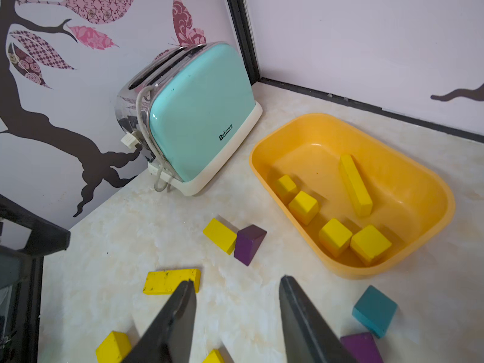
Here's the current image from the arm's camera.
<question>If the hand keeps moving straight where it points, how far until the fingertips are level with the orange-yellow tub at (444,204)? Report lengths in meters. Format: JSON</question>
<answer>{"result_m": 0.122}</answer>
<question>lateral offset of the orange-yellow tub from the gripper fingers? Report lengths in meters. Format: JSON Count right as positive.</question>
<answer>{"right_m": 0.223}</answer>
